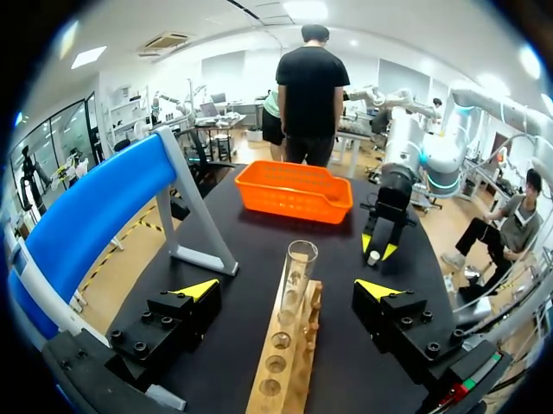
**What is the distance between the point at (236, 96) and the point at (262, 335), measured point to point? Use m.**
5.91

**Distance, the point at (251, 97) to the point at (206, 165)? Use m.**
4.45

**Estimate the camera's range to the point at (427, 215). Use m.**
1.81

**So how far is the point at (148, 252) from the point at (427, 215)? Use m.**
3.05

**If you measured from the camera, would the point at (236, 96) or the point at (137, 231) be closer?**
point at (137, 231)

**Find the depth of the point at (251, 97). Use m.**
4.49

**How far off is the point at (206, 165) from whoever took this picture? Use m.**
1.28

